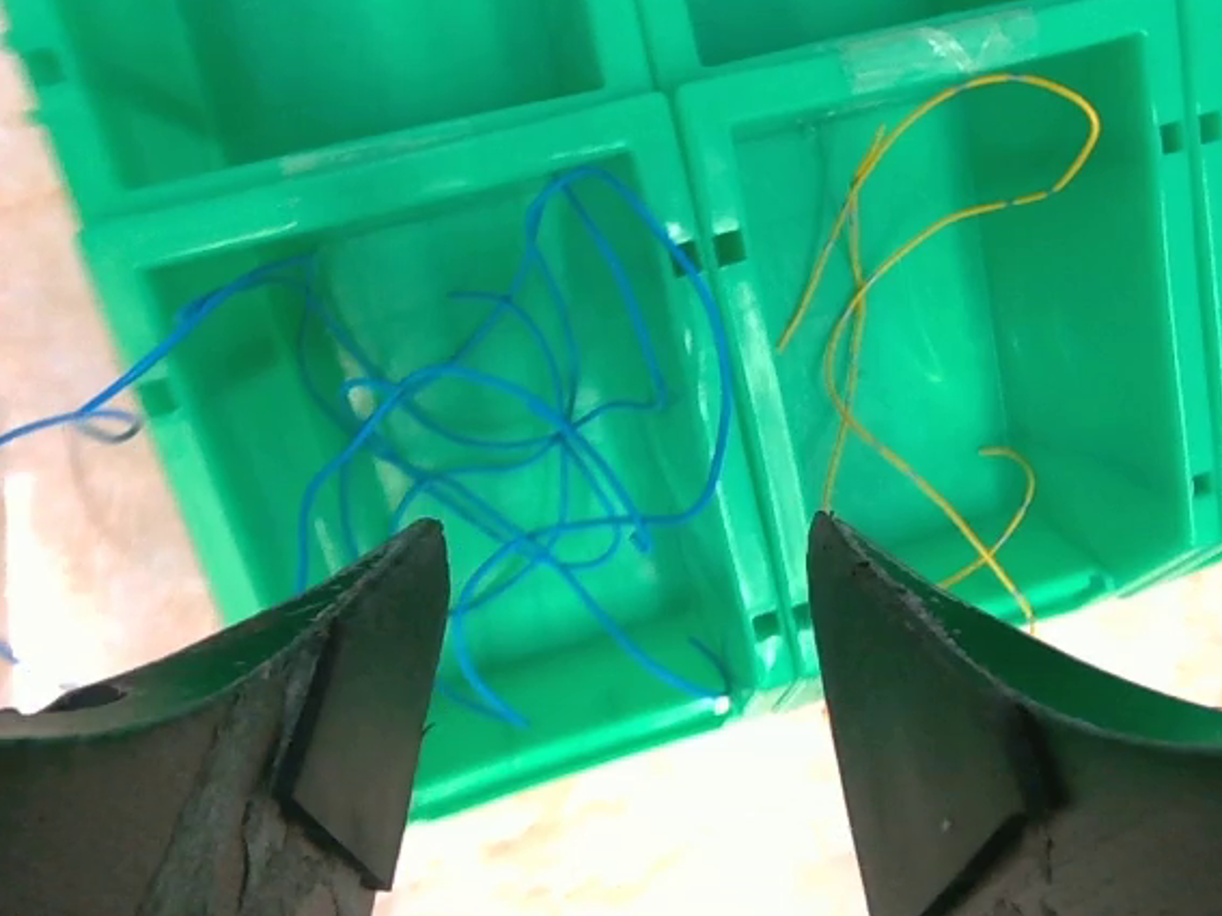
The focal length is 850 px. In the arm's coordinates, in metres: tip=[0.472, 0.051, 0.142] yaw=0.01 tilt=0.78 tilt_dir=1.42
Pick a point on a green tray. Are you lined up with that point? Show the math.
Green tray: pixel (682, 595)
Going straight down, the gripper lands at: (574, 445)
Error right in the picture ≈ 0.036 m
Error up in the picture ≈ -0.050 m
Picture right, in the arm's axes = (cos(yaw), sin(yaw)) = (cos(0.01), sin(0.01)) = (1.000, 0.010)
Picture up, in the arm's axes = (-sin(yaw), cos(yaw)) = (-0.010, 1.000)
Move = error right × picture right + error up × picture up = 0.036 × (1.000, 0.010) + (-0.050) × (-0.010, 1.000) = (0.036, -0.050) m
Target = tip + move = (0.472, 0.051) + (0.036, -0.050) = (0.508, 0.001) m
Distance to move = √(0.036² + (-0.050)²) = 0.062 m
Lined up (within 0.02 m)? 0.062 ≥ 0.02, so no
